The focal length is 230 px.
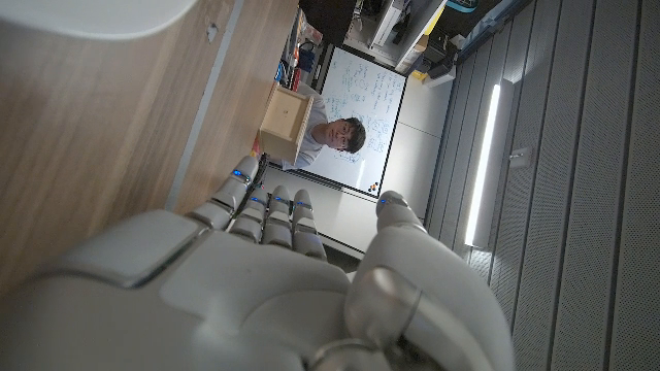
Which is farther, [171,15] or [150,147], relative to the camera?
[150,147]

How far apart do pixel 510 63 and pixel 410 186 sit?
124.8cm

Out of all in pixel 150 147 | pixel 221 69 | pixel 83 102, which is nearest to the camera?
pixel 83 102

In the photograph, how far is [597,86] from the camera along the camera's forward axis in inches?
49.50

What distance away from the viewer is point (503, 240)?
152.2 centimetres

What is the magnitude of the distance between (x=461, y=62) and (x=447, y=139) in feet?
2.906

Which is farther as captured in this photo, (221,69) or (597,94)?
(597,94)

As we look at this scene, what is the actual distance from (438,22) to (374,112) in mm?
949

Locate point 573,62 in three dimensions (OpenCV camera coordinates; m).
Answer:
(1.539, -0.737, 1.415)

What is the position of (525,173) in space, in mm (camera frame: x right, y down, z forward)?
(1324, -107, 1512)

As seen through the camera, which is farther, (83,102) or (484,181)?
(484,181)

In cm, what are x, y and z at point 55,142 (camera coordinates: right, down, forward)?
(-13.3, -2.2, 11.3)

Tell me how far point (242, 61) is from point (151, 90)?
0.179 meters

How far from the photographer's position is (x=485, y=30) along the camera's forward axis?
223.3 cm

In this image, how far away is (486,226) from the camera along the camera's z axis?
5.383 ft

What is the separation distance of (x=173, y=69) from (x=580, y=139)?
188.4 centimetres

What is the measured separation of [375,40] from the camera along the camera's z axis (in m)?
2.149

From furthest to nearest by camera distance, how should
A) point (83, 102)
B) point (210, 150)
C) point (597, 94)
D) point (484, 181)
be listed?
point (484, 181)
point (597, 94)
point (210, 150)
point (83, 102)

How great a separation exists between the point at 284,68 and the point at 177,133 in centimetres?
63.1

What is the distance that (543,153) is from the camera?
4.711 ft

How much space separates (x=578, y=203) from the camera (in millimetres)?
1193

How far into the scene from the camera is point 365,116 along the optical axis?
2.115 meters

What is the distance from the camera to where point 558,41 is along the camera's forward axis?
5.091 ft
